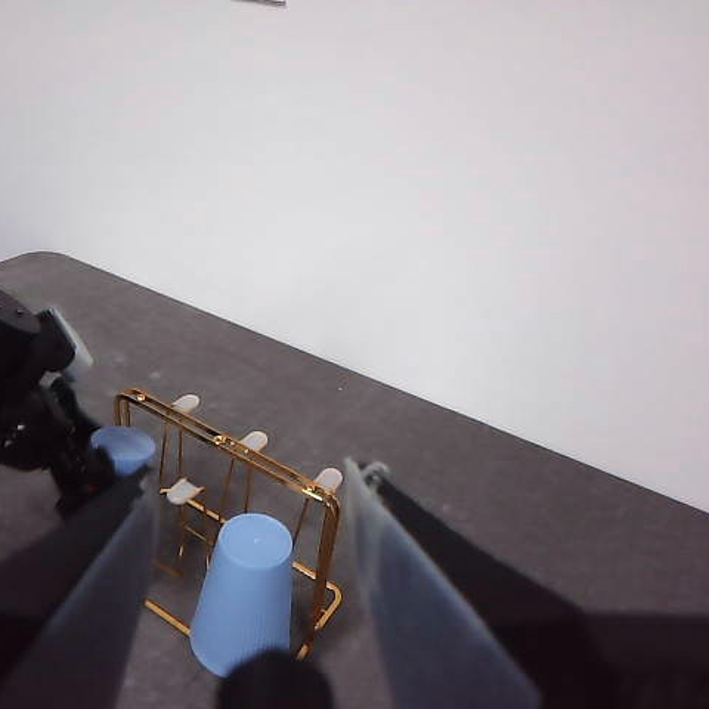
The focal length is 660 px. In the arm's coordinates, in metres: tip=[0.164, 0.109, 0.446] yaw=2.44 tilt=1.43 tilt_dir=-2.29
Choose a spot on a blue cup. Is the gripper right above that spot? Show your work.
Blue cup: at (242, 612)
Spot straight below the gripper: (229, 669)
Offset right in the image ~ 0.030 m
Offset up in the image ~ 0.227 m
Image right, in the arm's axes = (cos(yaw), sin(yaw)) = (cos(2.44), sin(2.44)) = (-0.764, 0.645)
Image up, in the arm's axes = (-sin(yaw), cos(yaw)) = (-0.645, -0.764)
Move = offset right * image right + offset up * image up = 0.030 * (-0.764, 0.645) + 0.227 * (-0.645, -0.764) = (-0.169, -0.154) m
Goal = tip + move = (0.164, 0.109) + (-0.169, -0.154) = (-0.005, -0.045) m
Length of the move = sqrt((-0.169)**2 + (-0.154)**2) = 0.229 m
Lined up (within 0.02 m)? 0.229 >= 0.02, so no
